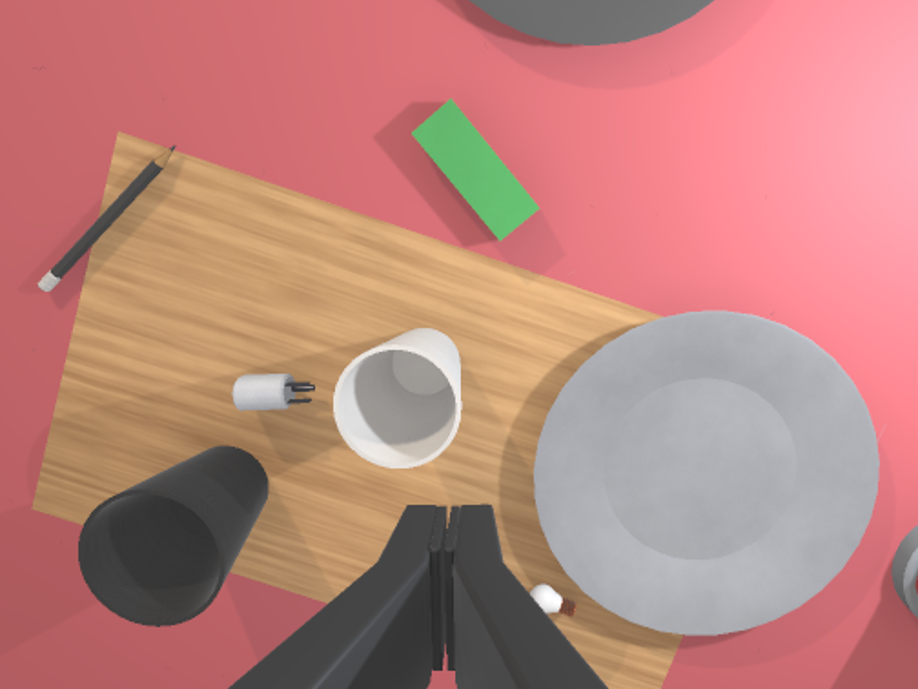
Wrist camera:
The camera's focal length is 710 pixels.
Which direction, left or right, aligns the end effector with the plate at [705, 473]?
Right
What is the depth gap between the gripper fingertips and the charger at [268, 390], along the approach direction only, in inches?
14.4 inches
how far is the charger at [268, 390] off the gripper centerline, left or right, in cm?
Left 15.7 centimeters
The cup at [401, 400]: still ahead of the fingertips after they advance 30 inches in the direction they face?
No
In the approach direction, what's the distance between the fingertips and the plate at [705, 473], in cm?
37.8 centimeters
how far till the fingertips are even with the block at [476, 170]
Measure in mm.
374 millimeters
